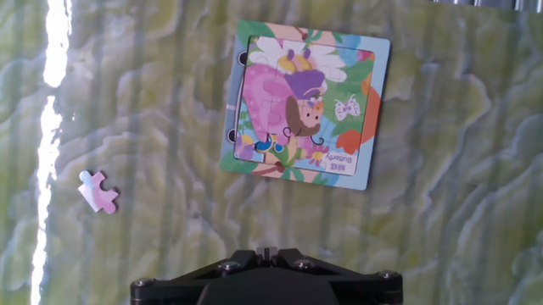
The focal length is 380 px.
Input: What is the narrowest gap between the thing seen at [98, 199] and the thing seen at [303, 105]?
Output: 10.9 cm
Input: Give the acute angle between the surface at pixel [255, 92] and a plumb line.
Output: 89 degrees
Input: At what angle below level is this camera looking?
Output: 85 degrees
